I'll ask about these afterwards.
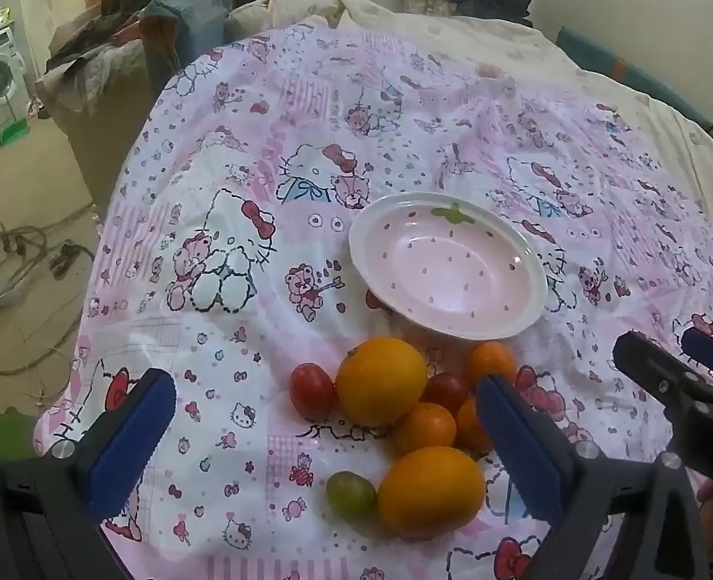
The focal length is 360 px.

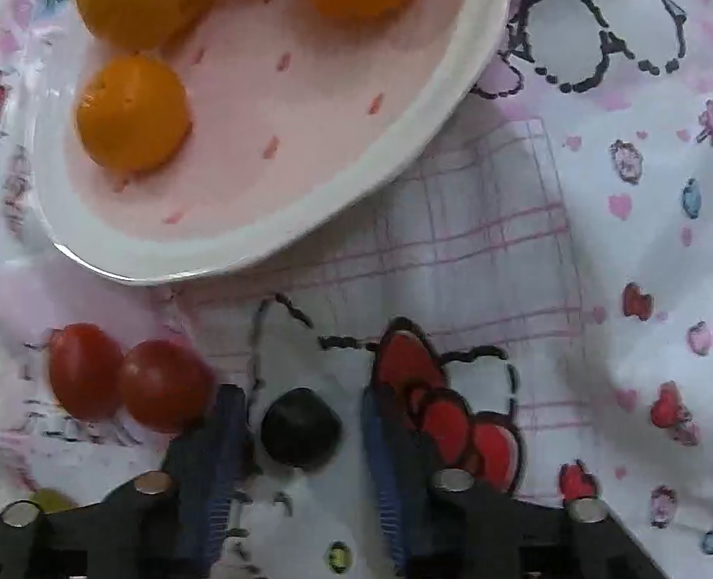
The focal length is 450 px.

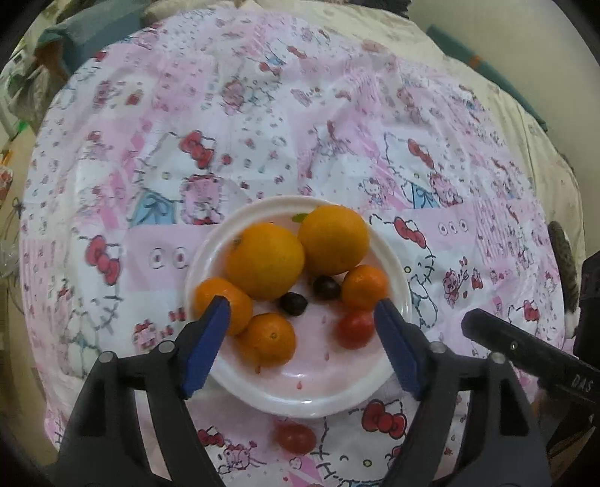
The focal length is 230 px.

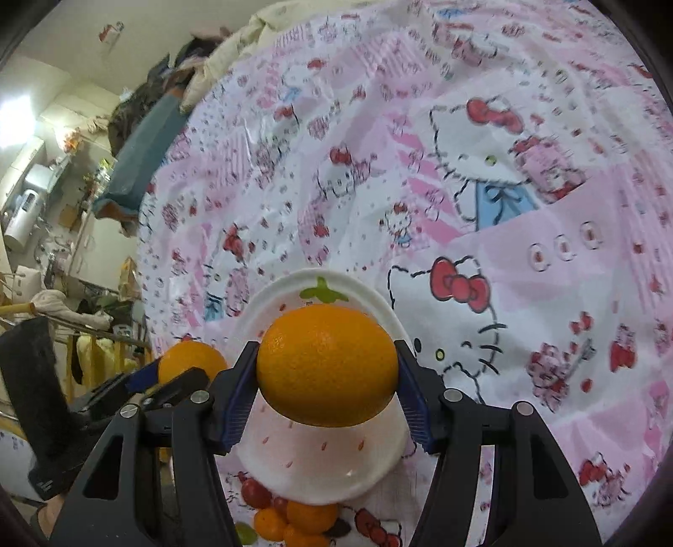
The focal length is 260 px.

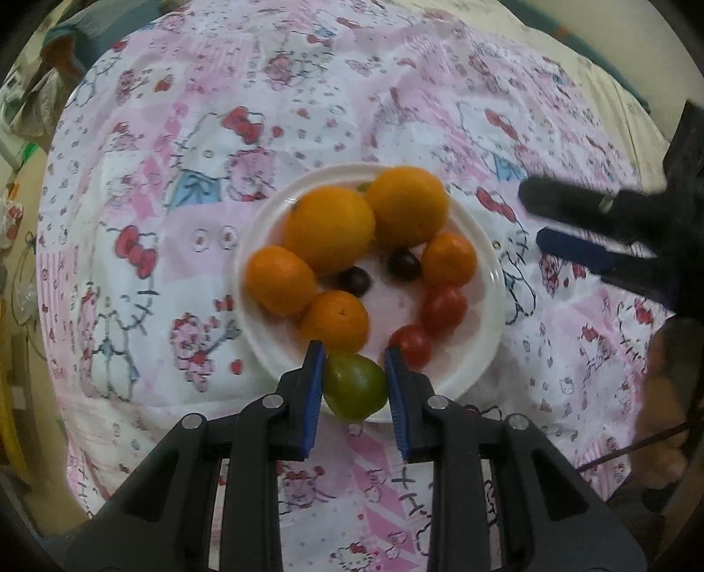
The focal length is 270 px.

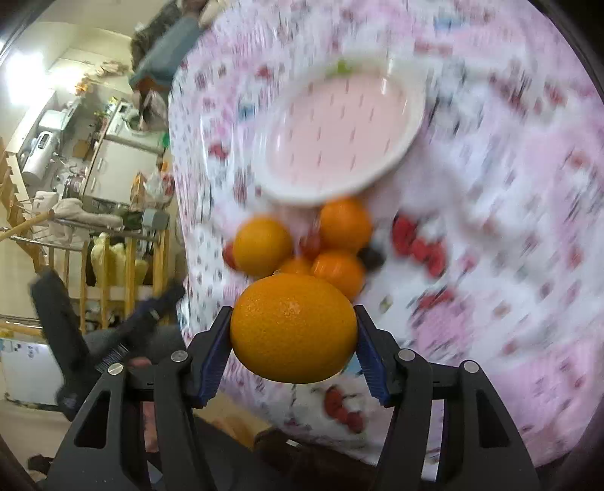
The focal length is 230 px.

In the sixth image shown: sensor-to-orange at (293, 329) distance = 8.8cm.
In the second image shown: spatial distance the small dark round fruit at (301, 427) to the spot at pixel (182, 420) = 4.3cm.
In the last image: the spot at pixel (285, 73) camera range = 26.9cm.
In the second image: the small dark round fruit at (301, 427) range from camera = 11.6cm.
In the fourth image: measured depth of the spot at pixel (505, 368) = 12.5cm.
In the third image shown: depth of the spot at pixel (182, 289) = 17.1cm.
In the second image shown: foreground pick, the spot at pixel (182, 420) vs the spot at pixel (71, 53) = The spot at pixel (182, 420).
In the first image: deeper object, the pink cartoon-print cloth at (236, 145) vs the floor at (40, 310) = The floor.
